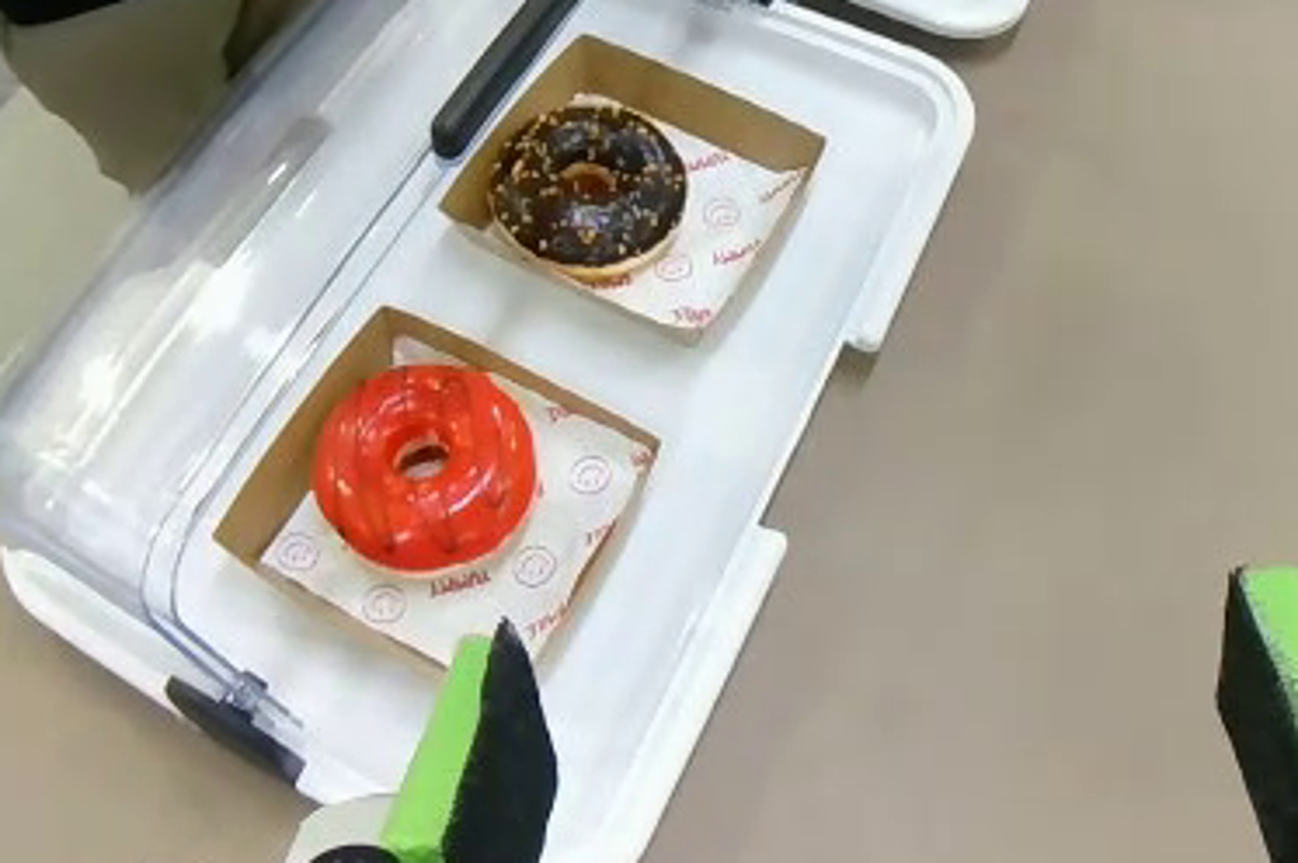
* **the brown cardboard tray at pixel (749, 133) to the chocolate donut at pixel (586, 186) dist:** 9.1 cm
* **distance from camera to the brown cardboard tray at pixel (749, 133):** 62.7 cm
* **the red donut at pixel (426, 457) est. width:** 9.1 cm
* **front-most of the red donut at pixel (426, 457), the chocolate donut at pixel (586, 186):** the red donut
